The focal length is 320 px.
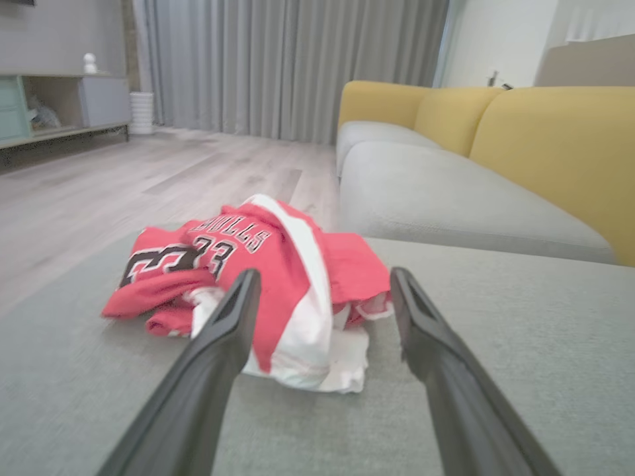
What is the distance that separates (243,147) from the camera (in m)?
3.00

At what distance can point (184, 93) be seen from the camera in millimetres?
3514

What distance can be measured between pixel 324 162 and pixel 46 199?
6.040ft

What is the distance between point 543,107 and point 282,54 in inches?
113.88

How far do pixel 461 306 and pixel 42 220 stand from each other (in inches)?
61.12

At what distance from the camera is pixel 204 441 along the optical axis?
0.06m

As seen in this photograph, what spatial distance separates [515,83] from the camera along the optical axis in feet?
5.93

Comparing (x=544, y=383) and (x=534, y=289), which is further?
(x=534, y=289)

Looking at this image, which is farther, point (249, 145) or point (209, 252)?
point (249, 145)

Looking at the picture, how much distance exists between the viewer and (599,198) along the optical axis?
0.78 m

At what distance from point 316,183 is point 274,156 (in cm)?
82.5

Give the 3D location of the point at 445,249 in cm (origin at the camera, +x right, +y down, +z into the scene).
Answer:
(17.5, 1.6, 43.6)

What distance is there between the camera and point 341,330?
0.24 m

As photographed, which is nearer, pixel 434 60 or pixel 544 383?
pixel 544 383

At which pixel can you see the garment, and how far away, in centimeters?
[270, 284], 20.5 centimeters

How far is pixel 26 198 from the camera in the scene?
1.43 m

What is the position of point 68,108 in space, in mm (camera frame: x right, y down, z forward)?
(-1648, -858, 2144)

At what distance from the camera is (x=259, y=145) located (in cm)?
315.3
